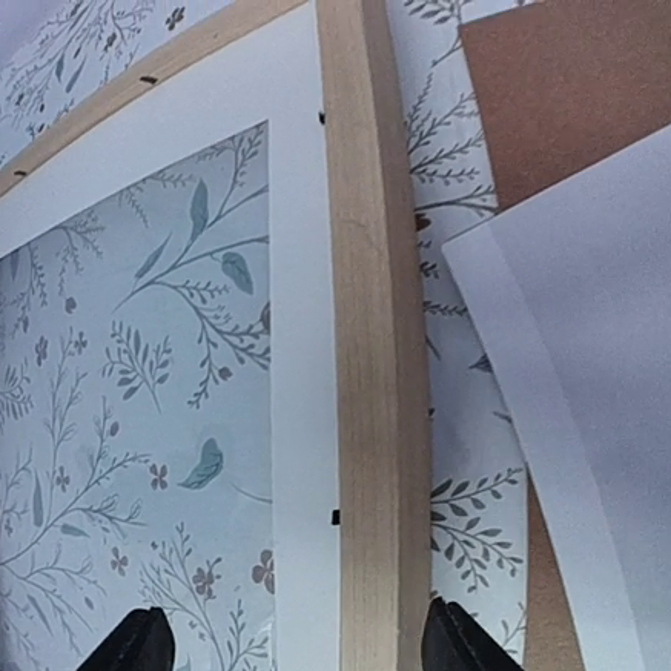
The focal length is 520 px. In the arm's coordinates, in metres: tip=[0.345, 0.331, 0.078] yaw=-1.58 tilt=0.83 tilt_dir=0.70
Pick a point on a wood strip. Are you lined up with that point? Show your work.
Wood strip: pixel (384, 433)
Spot straight below the gripper: (390, 582)
Error right in the image ~ 0.000 m
Error up in the image ~ 0.040 m
Image right, in the arm's axes = (cos(yaw), sin(yaw)) = (cos(-1.58), sin(-1.58)) = (-0.009, -1.000)
Image up, in the arm's axes = (-sin(yaw), cos(yaw)) = (1.000, -0.009)
Move = error right * image right + error up * image up = 0.000 * (-0.009, -1.000) + 0.040 * (1.000, -0.009) = (0.040, 0.000) m
New position = tip + move = (0.345, 0.331) + (0.040, 0.000) = (0.385, 0.331) m
Distance to move = sqrt(0.040**2 + 0.000**2) = 0.040 m
Lined up (within 0.02 m)? 0.040 >= 0.02, so no
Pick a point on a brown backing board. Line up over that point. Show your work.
Brown backing board: pixel (579, 77)
Spot straight below the gripper: (390, 582)
Error right in the image ~ 0.067 m
Error up in the image ~ 0.145 m
Image right, in the arm's axes = (cos(yaw), sin(yaw)) = (cos(-1.58), sin(-1.58)) = (-0.009, -1.000)
Image up, in the arm's axes = (-sin(yaw), cos(yaw)) = (1.000, -0.009)
Move = error right * image right + error up * image up = 0.067 * (-0.009, -1.000) + 0.145 * (1.000, -0.009) = (0.144, -0.068) m
New position = tip + move = (0.345, 0.331) + (0.144, -0.068) = (0.489, 0.263) m
Distance to move = sqrt(0.144**2 + (-0.068)**2) = 0.159 m
Lined up already (within 0.02 m)? 0.159 >= 0.02, so no
